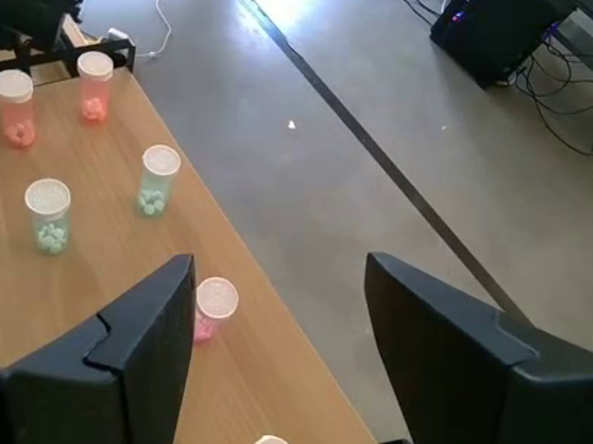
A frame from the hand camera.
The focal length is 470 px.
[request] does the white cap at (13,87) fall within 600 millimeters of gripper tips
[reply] yes
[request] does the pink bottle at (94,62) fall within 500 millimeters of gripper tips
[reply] yes
